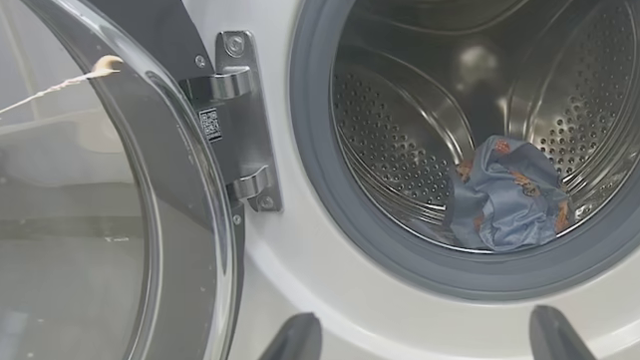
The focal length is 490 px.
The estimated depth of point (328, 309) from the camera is 48.9 cm.
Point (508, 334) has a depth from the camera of 45.4 cm.
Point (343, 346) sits 49.6 cm from the camera.
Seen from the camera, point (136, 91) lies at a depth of 29.7 cm.
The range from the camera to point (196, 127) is 31.3 cm.
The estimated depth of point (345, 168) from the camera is 45.6 cm.
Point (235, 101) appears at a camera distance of 38.1 cm.
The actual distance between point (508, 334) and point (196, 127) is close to 34.7 cm.
